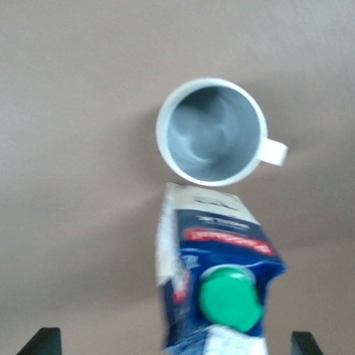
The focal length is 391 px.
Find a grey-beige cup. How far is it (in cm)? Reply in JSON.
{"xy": [210, 133], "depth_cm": 39.4}
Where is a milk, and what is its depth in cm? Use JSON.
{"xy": [219, 271], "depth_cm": 23.0}
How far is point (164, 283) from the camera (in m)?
0.27
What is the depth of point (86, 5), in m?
0.36
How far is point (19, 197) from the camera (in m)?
0.40
